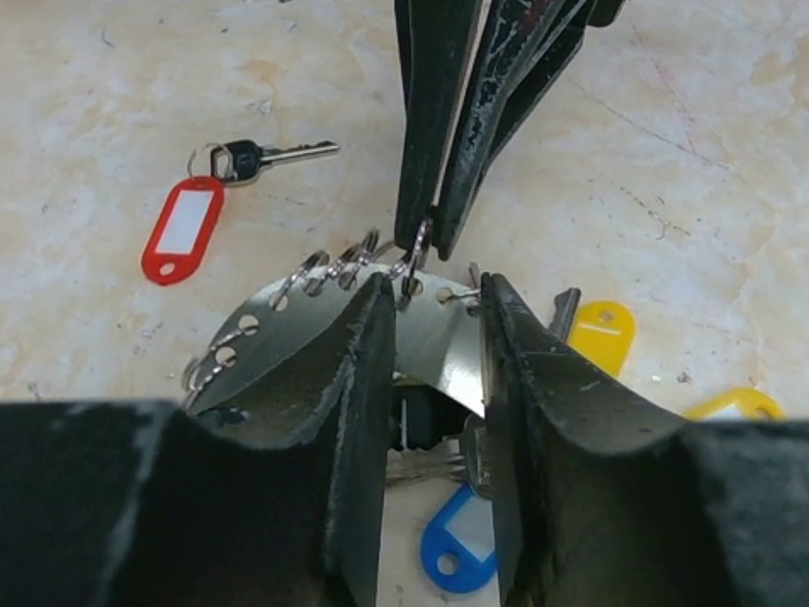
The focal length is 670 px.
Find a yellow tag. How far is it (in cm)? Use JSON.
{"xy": [604, 329], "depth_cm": 22.3}
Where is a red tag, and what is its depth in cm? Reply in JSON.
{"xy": [174, 252], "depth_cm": 24.4}
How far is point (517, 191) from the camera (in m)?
0.263
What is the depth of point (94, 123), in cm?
29.1
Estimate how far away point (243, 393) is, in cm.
8.5
